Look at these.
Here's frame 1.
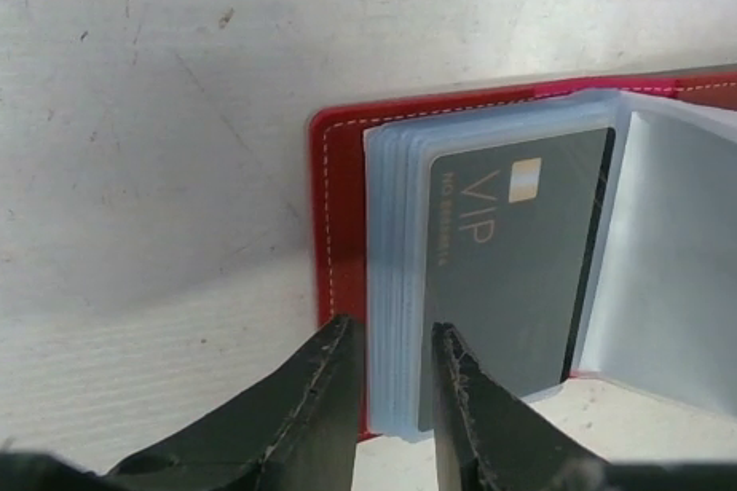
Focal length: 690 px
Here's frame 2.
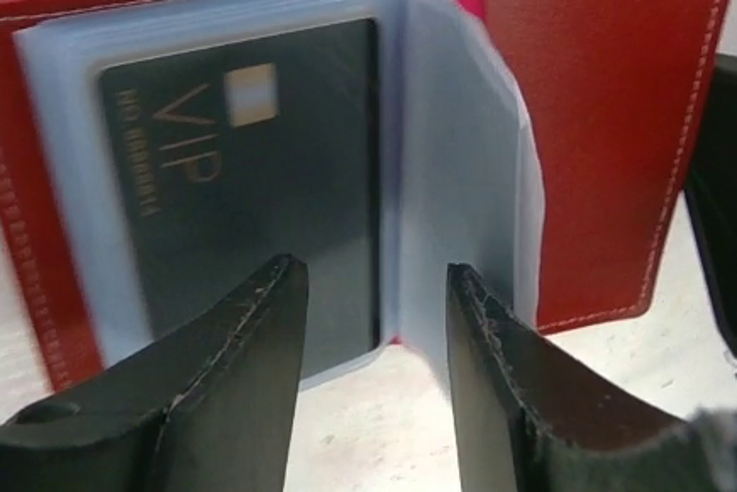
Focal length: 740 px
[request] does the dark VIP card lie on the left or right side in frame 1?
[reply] Right
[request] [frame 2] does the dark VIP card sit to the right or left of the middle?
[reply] Left
